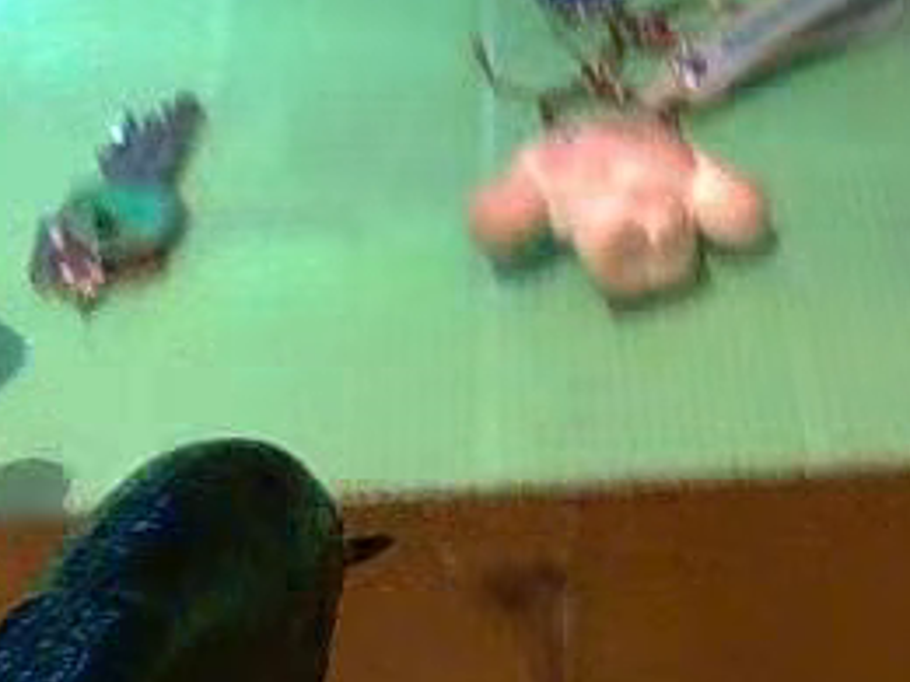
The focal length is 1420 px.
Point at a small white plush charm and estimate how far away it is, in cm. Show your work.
Pixel: (614, 187)
Opposite edges: (512, 166), (750, 248)
Span in the image = sqrt((750 - 512)**2 + (248 - 166)**2) = 252 px
Physical span ~ 4.7 cm
Distance = focal length * physical span / span in the image = 1420 * 4.7 / 252 = 26.5 cm
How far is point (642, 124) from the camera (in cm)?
26.6
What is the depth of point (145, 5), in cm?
34.0
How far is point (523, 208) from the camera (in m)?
0.261
